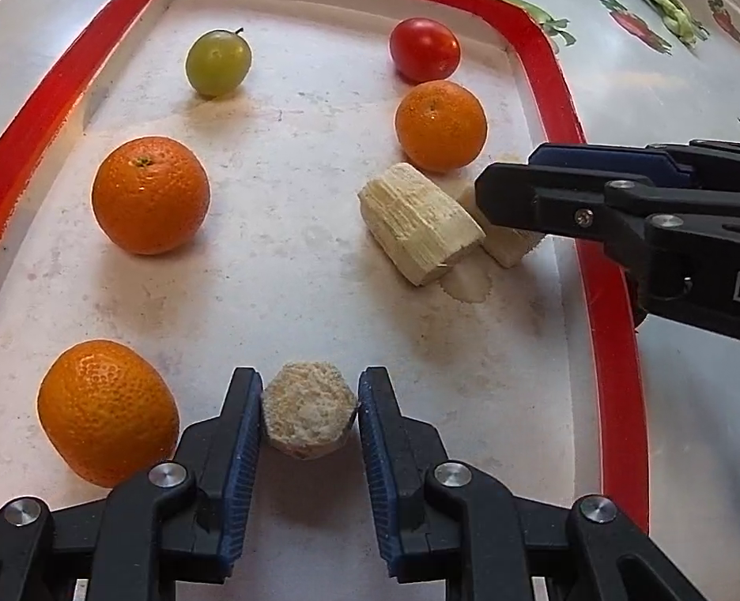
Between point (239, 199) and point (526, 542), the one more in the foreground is point (526, 542).
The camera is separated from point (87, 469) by 9.0 centimetres.
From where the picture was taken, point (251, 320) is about 14.1 centimetres away.
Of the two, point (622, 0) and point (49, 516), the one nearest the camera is point (49, 516).
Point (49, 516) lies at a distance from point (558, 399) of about 14.8 centimetres.
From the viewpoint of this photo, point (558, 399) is 15.5 centimetres away.
